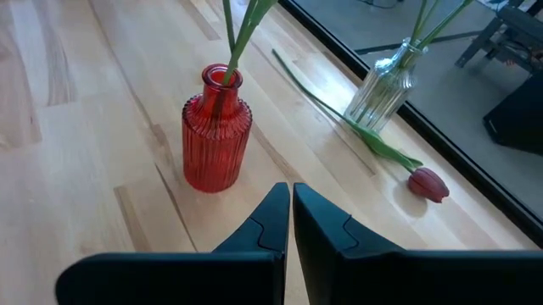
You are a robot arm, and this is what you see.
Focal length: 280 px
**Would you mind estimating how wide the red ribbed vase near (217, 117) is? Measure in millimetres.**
about 56 millimetres

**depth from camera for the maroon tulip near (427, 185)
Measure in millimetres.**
about 321 millimetres

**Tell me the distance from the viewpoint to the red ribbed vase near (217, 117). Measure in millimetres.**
about 215 millimetres

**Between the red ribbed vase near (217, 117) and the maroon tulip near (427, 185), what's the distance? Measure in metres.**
about 0.258 metres

